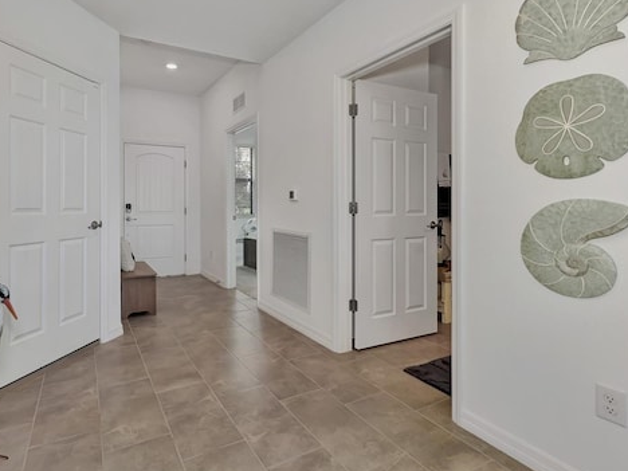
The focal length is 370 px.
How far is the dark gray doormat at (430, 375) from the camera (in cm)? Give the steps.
Opposite edges: (403, 370), (451, 370)
Real span ≈ 30.6 cm
Apparent span = 451 − 403 = 48 px
Depth = focal length × real span / apparent span = 370 × 30.6 / 48 = 235.9 cm
